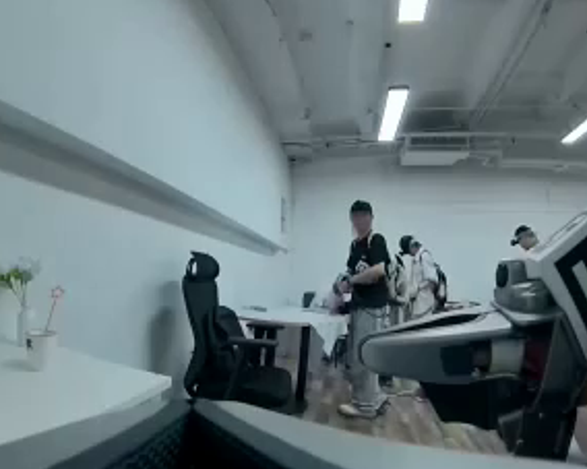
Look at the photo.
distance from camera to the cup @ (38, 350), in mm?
Its depth is about 541 mm.
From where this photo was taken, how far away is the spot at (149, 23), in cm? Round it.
It's roughly 131 cm from the lens.
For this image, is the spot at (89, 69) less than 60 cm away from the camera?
No.
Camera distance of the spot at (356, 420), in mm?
The depth is 2098 mm.
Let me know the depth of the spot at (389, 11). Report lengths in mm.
2629 mm.
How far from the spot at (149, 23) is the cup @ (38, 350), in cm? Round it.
approx 158 cm
